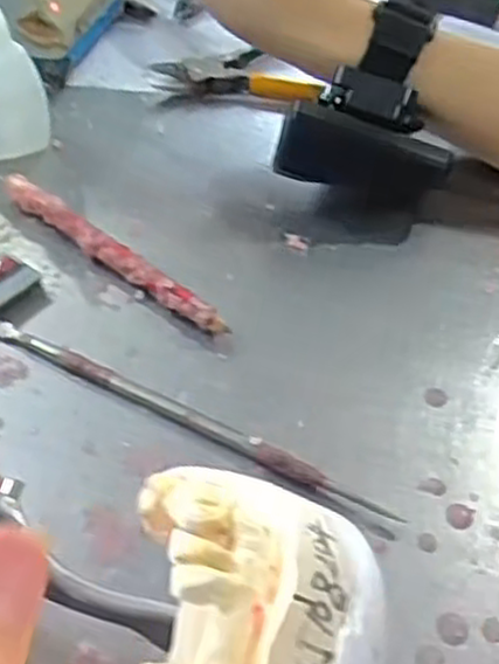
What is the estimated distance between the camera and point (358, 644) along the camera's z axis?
0.456 feet

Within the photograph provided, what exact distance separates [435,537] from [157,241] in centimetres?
16.1

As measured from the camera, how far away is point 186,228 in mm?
347

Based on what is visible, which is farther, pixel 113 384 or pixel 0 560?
pixel 113 384

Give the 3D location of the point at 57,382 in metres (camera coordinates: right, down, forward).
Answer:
(-0.064, 0.017, 0.288)

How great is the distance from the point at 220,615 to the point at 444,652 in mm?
120

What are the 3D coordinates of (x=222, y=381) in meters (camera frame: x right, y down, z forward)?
(-0.009, 0.017, 0.293)

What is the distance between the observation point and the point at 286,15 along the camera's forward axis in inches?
13.14

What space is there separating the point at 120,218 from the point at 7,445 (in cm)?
11.7

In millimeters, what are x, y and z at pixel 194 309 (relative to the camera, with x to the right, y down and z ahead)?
(-20, -8, 303)

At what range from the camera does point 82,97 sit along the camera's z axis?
0.408 metres

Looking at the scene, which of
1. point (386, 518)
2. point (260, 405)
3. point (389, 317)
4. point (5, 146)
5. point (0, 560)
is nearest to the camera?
point (0, 560)

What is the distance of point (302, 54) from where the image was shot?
0.351 m

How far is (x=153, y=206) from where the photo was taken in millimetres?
359

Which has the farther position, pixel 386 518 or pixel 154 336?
pixel 154 336

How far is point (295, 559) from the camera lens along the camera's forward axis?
143 millimetres

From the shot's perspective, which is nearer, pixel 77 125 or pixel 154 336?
pixel 154 336

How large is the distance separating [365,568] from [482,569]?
116 millimetres

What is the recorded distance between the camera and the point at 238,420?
28.2 cm

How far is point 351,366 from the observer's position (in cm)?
29.9

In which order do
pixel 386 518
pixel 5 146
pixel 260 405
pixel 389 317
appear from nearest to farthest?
pixel 386 518 → pixel 260 405 → pixel 389 317 → pixel 5 146

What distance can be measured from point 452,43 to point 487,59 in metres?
0.018

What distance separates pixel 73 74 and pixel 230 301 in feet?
0.560
